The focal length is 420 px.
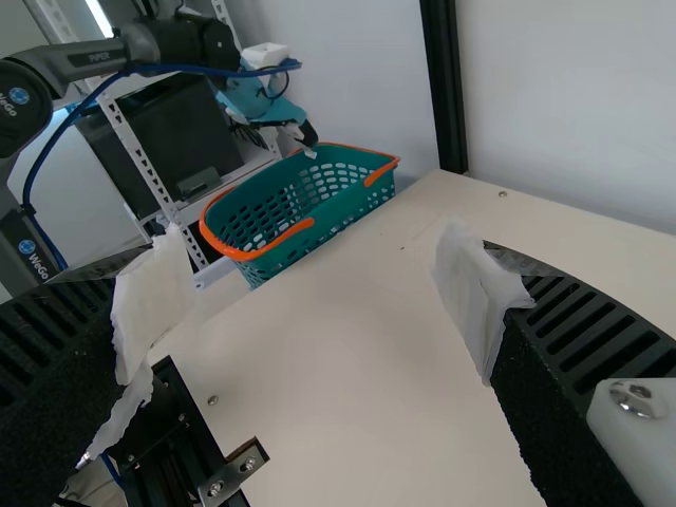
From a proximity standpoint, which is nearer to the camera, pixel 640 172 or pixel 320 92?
pixel 640 172

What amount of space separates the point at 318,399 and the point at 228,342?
18.5 cm

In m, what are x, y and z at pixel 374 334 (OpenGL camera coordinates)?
(0.047, -0.108, -0.552)

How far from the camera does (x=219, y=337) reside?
62.7 cm

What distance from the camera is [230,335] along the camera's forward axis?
24.59 inches

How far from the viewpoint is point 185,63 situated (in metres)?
0.498

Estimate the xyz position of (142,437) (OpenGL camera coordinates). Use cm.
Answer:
(-23.9, -22.4, -50.0)

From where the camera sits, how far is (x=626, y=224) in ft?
1.903

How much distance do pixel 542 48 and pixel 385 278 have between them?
15.78 inches

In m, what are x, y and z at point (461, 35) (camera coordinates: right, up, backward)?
(0.202, 0.360, -0.681)

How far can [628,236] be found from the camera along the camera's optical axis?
1.846ft

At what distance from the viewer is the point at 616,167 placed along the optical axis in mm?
597

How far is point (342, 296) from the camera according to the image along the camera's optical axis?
0.624m

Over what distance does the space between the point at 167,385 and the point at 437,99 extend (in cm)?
64.1

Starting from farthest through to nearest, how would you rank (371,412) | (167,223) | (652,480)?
(167,223) > (371,412) > (652,480)

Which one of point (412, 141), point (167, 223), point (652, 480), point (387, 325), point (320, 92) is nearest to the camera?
point (652, 480)

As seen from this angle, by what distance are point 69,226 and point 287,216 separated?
5.613 ft

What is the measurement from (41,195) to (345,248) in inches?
76.96

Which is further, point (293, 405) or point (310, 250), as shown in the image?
point (310, 250)

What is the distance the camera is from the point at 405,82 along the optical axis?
83.5 cm

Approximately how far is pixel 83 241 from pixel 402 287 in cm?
213.7

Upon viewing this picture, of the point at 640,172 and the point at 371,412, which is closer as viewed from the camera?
the point at 371,412

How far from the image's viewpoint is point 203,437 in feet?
1.621
